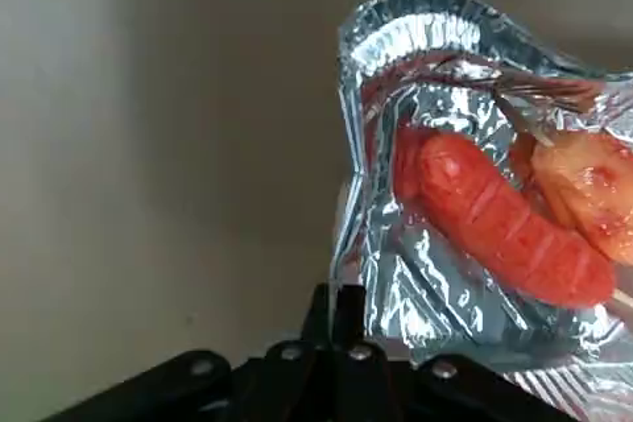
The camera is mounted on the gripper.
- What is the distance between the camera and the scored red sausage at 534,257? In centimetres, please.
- It's 18 cm away.
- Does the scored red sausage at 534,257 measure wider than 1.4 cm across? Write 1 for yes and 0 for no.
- 1
